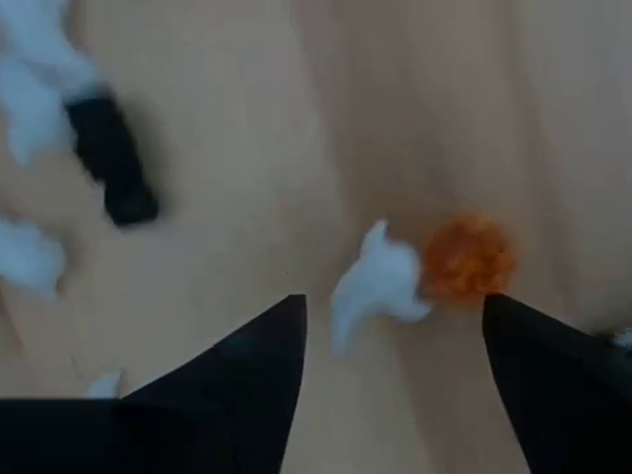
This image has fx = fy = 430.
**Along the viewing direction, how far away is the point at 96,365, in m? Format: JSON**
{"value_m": 0.138}

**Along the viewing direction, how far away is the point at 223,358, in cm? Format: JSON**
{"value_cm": 7.3}

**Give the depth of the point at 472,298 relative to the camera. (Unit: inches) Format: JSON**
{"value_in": 4.5}

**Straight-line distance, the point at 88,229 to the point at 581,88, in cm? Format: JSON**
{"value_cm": 14.0}

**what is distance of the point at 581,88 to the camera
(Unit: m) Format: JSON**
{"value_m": 0.102}

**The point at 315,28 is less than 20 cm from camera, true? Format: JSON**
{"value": true}

